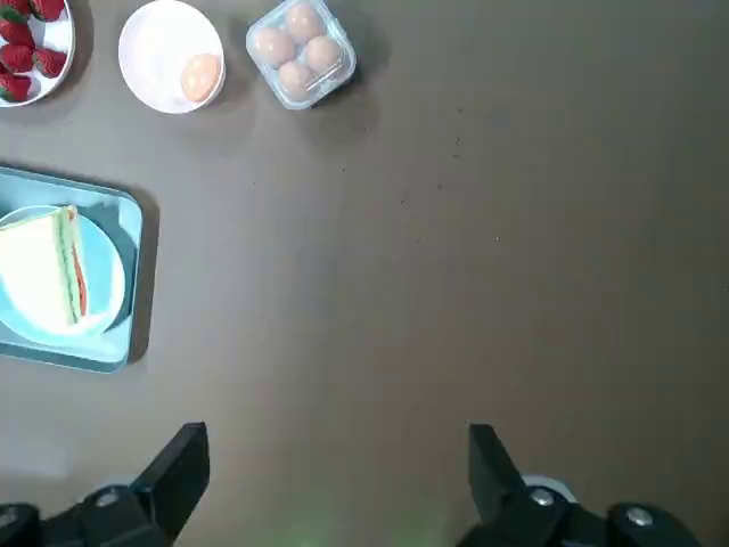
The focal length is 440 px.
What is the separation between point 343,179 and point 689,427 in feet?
1.982

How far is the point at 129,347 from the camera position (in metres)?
0.594

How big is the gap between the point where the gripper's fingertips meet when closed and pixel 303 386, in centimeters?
47.9

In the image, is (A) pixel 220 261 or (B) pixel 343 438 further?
(B) pixel 343 438

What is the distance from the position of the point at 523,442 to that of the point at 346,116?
513 mm

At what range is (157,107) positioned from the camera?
51.4cm

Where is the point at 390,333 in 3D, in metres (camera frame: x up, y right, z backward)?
(-0.079, 0.033, -0.602)

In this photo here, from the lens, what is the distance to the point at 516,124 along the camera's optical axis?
550 millimetres

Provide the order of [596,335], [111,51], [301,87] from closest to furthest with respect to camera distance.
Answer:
[301,87] < [111,51] < [596,335]

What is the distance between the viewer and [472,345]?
60.6cm

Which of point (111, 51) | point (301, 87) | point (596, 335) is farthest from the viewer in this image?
point (596, 335)

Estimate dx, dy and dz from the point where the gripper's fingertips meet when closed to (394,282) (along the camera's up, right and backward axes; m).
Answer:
(0.046, 0.047, -0.433)

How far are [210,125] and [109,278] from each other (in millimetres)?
240

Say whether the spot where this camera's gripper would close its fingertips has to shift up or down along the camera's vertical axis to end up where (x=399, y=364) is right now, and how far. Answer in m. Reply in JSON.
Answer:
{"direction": "down", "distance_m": 0.068}

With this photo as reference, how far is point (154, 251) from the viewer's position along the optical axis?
1.901 ft

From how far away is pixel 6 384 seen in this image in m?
0.615

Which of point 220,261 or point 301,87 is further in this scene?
point 220,261

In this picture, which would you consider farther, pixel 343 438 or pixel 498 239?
pixel 343 438

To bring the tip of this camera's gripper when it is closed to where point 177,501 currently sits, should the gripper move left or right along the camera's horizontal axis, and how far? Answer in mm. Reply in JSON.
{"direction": "left", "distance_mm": 42}

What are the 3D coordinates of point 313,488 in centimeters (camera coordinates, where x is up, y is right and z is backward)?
(-31.4, -7.7, -64.8)

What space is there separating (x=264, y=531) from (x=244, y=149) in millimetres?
556

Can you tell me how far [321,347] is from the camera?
60.6 cm

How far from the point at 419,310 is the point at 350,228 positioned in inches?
5.68

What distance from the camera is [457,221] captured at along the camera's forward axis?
574 mm

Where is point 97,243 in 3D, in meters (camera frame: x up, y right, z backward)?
(0.042, -0.347, -0.565)

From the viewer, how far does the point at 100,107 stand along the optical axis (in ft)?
1.789

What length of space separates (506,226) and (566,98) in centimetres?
17.2
